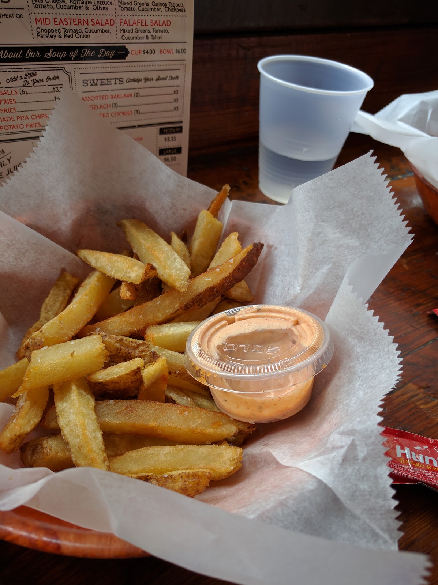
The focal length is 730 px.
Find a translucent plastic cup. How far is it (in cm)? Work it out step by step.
Pixel: (304, 118)
Opposite edges: (273, 199), (326, 60)
Size in the image = √((326 − 273)² + (199 − 60)²) = 149 px
True size ≈ 9.7 cm
Depth = focal length × true size ÷ size in the image = 730 × 9.7 ÷ 149 = 47.5 cm
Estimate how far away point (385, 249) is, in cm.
35.4
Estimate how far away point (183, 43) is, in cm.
44.3
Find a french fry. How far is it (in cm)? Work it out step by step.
Pixel: (161, 421)
Opposite edges: (45, 412), (253, 428)
Size in the image = √((253 − 45)² + (428 − 412)²) = 209 px
True size ≈ 9.1 cm
Depth = focal length × true size ÷ size in the image = 730 × 9.1 ÷ 209 = 31.8 cm
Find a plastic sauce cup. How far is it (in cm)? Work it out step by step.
Pixel: (259, 359)
Opposite edges: (185, 364), (332, 353)
Size in the image = √((332 − 185)² + (364 − 353)²) = 147 px
True size ≈ 6.8 cm
Depth = focal length × true size ÷ size in the image = 730 × 6.8 ÷ 147 = 33.8 cm
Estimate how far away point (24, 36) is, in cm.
38.9
